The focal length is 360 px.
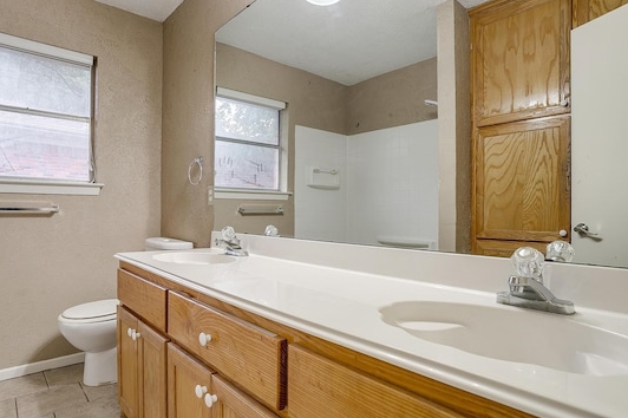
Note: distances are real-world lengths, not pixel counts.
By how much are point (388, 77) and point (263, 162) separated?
768 mm

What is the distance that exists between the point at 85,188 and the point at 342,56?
1953 millimetres

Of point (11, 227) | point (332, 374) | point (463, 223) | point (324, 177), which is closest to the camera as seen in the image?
point (332, 374)

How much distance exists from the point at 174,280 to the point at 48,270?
1.67 metres

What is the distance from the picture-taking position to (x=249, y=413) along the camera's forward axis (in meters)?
0.80

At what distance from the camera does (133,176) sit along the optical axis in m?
2.58

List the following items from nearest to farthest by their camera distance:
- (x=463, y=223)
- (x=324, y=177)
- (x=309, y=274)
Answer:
(x=463, y=223), (x=309, y=274), (x=324, y=177)

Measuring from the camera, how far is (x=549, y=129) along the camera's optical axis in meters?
0.89

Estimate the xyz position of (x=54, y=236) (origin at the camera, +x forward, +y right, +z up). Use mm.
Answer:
(2257, -1676, -180)

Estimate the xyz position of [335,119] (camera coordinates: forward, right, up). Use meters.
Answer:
(1.40, 0.08, 0.34)

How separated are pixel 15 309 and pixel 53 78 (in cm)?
150

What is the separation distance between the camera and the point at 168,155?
262 cm

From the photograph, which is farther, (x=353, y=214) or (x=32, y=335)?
(x=32, y=335)

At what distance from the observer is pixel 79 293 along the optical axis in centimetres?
235

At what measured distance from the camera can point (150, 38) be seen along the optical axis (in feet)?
8.81

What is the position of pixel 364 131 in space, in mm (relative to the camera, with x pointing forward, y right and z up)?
(1311, 179, 278)

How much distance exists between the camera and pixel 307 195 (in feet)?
5.08

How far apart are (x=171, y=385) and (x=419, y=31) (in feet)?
4.50

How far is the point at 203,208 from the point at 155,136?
905mm

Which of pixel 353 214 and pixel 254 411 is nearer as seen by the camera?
pixel 254 411

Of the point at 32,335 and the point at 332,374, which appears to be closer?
the point at 332,374

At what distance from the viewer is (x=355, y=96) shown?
1322 mm

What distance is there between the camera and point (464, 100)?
1.03 metres
